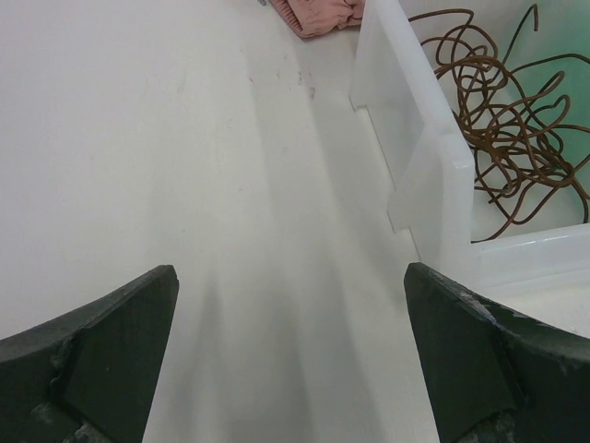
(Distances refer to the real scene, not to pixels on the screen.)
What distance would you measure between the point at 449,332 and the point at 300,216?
128mm

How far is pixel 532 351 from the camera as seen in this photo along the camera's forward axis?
2.81 inches

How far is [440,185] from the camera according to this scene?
0.155 m

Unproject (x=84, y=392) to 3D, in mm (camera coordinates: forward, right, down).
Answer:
(83, -44, 36)

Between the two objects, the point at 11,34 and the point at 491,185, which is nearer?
the point at 491,185

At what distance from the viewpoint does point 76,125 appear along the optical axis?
25.6 cm

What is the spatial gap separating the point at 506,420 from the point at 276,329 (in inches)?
5.02

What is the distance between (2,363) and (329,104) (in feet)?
0.778

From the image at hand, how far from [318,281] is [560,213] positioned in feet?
0.456

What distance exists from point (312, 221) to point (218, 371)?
92 millimetres

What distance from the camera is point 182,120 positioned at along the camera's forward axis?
25.9cm

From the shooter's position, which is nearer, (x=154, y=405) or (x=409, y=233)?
(x=154, y=405)

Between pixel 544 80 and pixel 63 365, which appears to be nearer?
pixel 63 365

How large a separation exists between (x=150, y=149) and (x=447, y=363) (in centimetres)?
20.9

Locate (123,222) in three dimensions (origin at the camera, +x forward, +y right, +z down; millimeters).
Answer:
(222, -96, 1)

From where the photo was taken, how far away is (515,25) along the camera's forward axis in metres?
0.246

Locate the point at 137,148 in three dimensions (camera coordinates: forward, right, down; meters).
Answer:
(0.248, -0.098, -0.046)

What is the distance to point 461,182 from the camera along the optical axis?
0.149 metres

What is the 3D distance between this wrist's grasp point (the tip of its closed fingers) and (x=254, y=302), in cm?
5.9

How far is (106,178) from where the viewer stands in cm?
23.7

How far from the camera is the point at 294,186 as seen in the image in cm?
23.5

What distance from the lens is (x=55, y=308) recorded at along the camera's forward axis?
199 millimetres

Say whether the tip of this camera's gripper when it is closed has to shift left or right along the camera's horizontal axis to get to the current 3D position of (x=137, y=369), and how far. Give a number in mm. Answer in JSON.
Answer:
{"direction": "left", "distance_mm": 42}

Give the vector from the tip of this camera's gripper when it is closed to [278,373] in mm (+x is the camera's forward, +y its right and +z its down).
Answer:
(36, -6, 51)

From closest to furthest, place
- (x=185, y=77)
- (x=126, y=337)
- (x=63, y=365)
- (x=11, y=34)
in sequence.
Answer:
(x=63, y=365), (x=126, y=337), (x=185, y=77), (x=11, y=34)

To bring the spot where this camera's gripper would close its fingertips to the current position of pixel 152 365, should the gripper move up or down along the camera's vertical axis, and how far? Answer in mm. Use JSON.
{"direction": "down", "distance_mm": 25}

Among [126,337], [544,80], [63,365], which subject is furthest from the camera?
[544,80]
